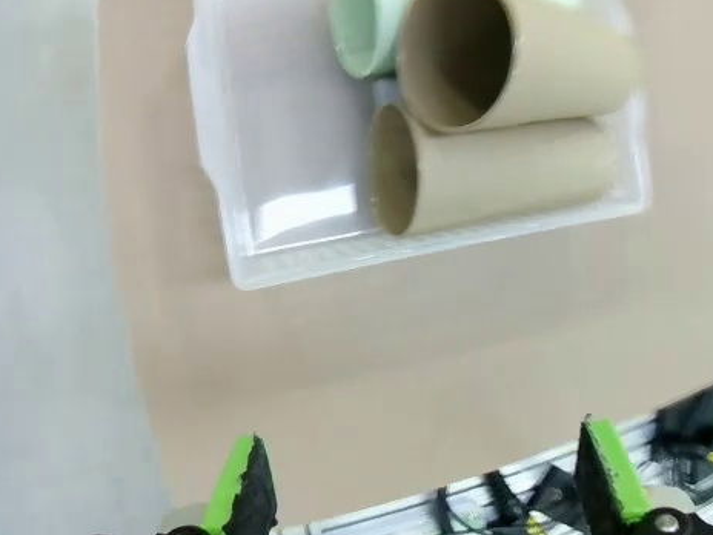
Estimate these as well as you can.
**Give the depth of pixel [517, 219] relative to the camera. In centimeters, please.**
36.6 centimeters

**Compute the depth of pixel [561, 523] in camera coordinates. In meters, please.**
0.597 meters

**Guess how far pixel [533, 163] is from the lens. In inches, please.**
12.9 inches

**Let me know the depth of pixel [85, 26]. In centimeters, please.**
100.2 centimeters

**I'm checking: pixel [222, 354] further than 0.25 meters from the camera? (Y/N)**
Y

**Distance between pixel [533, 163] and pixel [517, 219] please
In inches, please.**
2.0 inches

